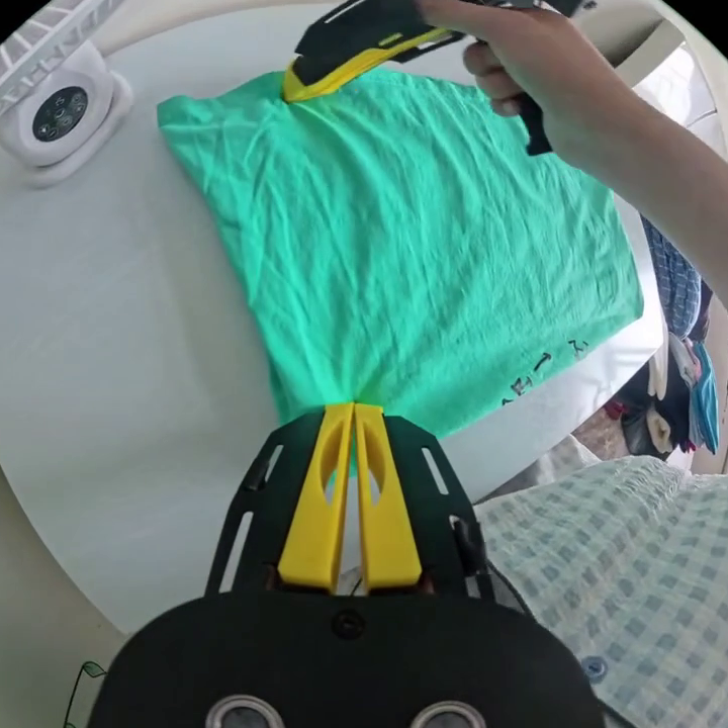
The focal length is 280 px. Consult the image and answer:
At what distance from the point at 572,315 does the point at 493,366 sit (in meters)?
0.152

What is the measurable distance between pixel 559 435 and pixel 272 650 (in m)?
0.370

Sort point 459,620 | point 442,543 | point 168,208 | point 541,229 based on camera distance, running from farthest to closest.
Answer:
point 541,229 > point 168,208 > point 442,543 > point 459,620

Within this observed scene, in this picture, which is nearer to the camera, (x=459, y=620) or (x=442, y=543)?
(x=459, y=620)

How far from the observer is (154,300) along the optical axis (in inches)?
6.76

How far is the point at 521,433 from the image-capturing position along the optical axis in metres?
0.272

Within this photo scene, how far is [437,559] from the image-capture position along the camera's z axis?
0.190 ft

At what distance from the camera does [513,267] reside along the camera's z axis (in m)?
0.259

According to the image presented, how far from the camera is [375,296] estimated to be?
0.213m

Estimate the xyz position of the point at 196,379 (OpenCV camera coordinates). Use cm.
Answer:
(-11.9, 0.8, 18.3)

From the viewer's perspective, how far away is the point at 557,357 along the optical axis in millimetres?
277

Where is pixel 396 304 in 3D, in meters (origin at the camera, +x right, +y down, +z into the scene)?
(0.025, -0.046, 0.218)

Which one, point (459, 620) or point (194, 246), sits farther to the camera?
point (194, 246)

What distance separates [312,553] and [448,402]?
0.193 metres

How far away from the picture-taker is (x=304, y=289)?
0.197 metres

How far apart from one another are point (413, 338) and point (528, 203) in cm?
22.4

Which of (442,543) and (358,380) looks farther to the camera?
(358,380)

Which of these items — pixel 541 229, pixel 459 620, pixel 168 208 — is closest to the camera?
pixel 459 620

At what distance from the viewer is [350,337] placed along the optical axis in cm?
20.7

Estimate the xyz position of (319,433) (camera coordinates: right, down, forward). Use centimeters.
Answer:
(-1.6, 2.5, 10.1)

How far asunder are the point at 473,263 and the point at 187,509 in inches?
12.58

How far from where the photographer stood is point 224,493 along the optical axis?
0.189 meters

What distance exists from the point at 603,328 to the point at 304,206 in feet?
1.280
